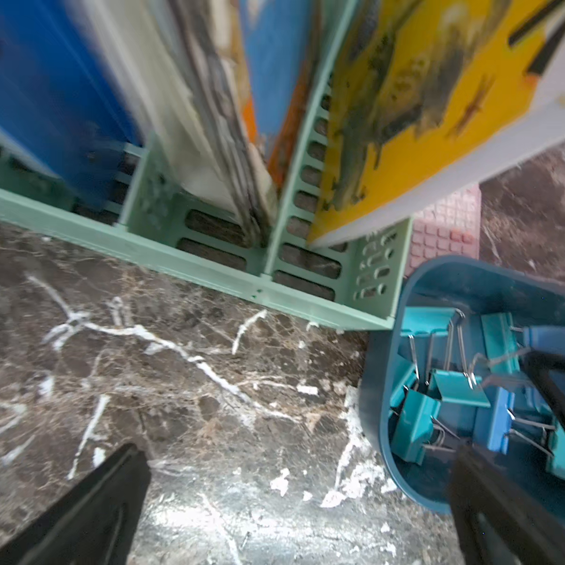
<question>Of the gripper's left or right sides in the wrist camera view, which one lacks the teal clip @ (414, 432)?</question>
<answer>left</answer>
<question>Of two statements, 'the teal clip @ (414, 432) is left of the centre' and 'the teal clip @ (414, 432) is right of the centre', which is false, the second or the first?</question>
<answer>the first</answer>
